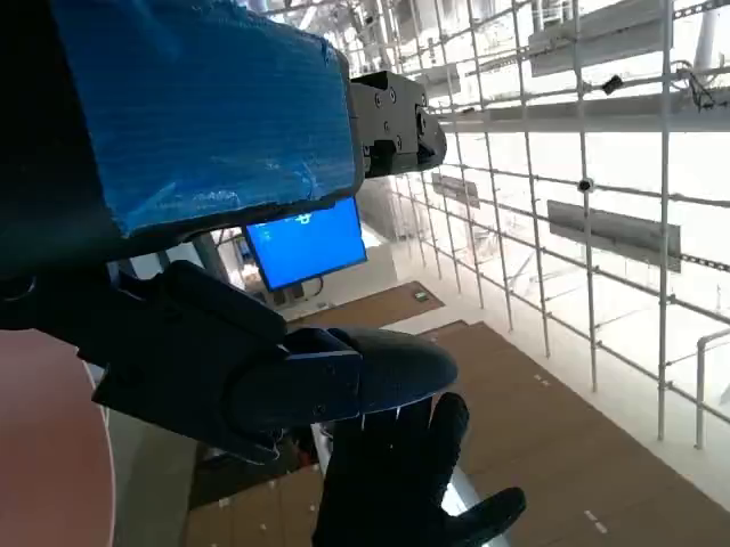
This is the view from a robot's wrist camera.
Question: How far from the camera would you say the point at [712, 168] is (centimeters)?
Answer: The depth is 204.6 cm.

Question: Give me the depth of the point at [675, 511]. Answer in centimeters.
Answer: Somewhere near 196.0 cm.

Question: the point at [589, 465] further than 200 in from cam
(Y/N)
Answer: N.

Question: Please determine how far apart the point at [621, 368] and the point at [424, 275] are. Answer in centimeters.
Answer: ~233.5 cm

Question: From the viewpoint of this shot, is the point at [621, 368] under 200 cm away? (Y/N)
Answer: N.

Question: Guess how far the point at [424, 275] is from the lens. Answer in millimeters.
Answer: I'd say 4909 mm.

